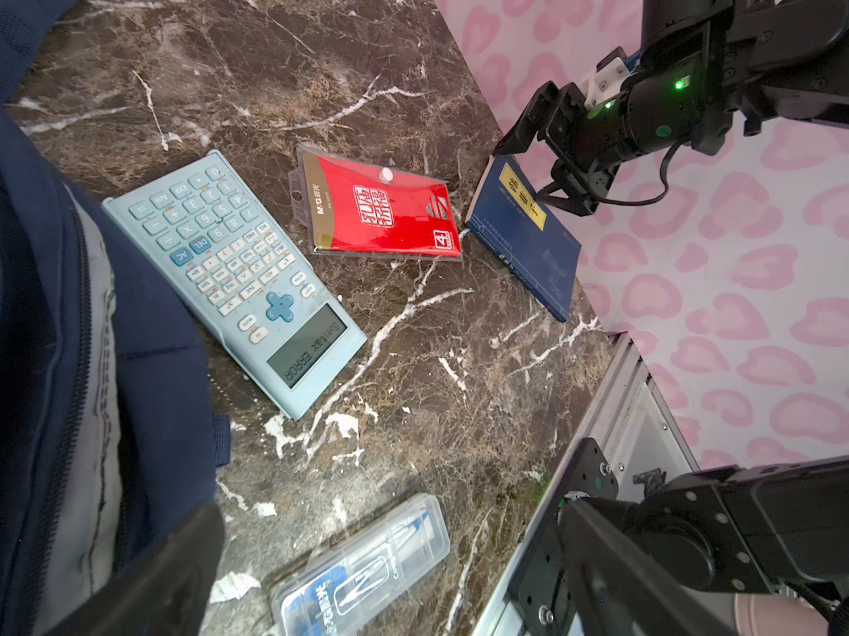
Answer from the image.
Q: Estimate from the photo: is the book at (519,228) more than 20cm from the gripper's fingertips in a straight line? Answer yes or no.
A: yes
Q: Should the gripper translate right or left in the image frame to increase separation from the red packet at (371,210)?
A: right
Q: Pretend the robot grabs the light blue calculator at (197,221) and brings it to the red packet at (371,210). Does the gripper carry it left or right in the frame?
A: right
